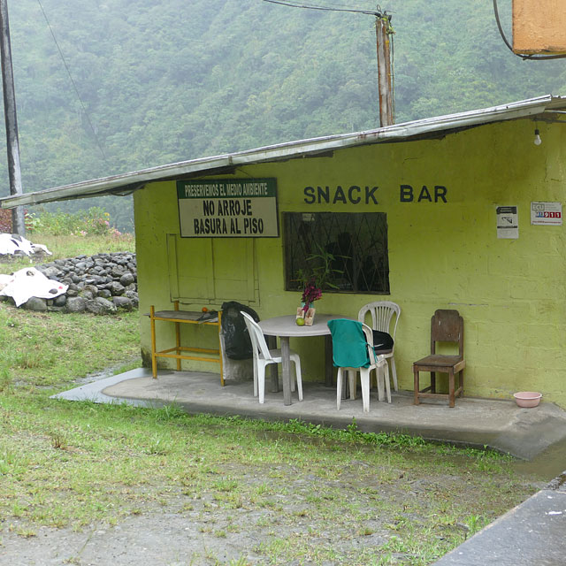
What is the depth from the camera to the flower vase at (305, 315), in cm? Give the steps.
Edge pixels: (310, 304), (310, 326)
True size across the view ≈ 22.4 cm
Size in the image = 326 - 304 = 22 px
Focal length ≈ 800 px
Depth = focal length · true size / size in the image = 800 · 22.4 / 22 = 814.5 cm
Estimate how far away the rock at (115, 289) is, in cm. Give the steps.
Edge pixels: (106, 288), (124, 288)
True size across the view ≈ 35.5 cm
Size in the image = 124 - 106 = 18 px
Depth = focal length · true size / size in the image = 800 · 35.5 / 18 = 1577.8 cm
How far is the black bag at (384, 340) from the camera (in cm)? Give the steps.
Edge pixels: (377, 330), (377, 354)
True size across the view ≈ 24.9 cm
Size in the image = 354 - 330 = 24 px
Depth = focal length · true size / size in the image = 800 · 24.9 / 24 = 830.0 cm
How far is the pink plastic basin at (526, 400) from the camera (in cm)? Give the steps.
Edge pixels: (513, 397), (542, 397)
True size across the view ≈ 27.8 cm
Size in the image = 542 - 513 = 29 px
Depth = focal length · true size / size in the image = 800 · 27.8 / 29 = 766.9 cm
